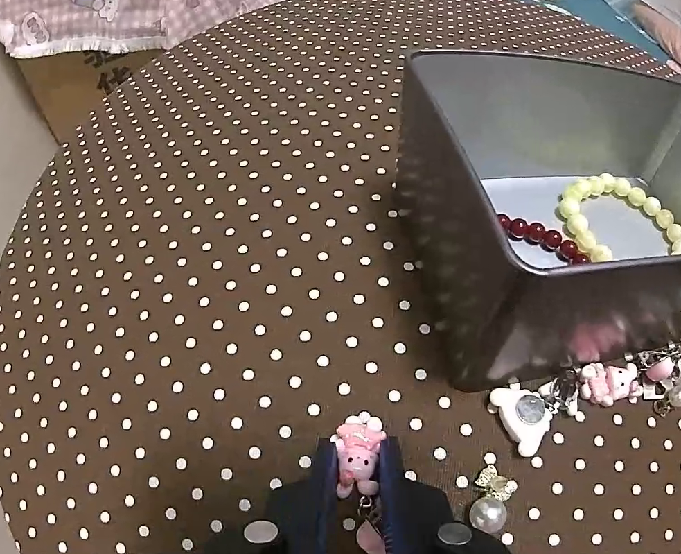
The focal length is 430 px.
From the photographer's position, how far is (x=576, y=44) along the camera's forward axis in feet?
0.976

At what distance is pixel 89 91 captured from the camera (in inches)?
32.28

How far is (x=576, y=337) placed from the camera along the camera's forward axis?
4.33 inches

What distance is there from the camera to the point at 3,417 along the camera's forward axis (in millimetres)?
136

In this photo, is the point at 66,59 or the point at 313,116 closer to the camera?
the point at 313,116

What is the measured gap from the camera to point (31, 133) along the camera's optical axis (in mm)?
792

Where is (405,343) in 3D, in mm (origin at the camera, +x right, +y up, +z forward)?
(23, -23, 148)

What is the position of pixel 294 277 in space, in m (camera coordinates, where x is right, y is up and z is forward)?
(-0.018, 0.000, 0.166)

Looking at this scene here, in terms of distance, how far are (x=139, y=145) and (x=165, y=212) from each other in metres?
0.069

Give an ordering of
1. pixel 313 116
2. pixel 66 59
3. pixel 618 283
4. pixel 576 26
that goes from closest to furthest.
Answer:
pixel 618 283
pixel 313 116
pixel 576 26
pixel 66 59

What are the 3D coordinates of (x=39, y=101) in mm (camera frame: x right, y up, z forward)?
(-723, 458, 792)

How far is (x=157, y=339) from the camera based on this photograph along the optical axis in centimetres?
15.4

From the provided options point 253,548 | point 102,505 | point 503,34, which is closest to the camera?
point 253,548

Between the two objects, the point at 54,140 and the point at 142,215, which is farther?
the point at 54,140

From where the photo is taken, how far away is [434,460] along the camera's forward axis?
0.125 metres

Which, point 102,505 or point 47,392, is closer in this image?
point 102,505

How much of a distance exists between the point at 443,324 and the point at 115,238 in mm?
153

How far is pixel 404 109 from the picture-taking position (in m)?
0.143

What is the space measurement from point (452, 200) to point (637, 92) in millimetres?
125

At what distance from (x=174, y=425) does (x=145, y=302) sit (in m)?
0.055

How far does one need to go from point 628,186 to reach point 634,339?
96mm

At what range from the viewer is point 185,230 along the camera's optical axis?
7.25 inches

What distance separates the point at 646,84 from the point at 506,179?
3.34 inches
